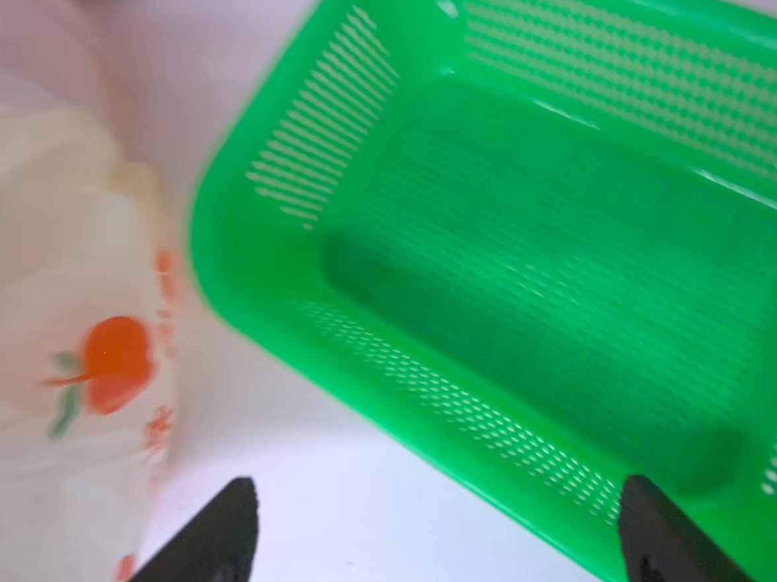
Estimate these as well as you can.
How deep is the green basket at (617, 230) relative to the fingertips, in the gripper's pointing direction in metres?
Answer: Approx. 0.221 m.
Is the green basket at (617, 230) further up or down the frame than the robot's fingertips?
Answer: Up.
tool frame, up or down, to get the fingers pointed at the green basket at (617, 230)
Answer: Down.
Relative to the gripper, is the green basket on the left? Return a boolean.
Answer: false
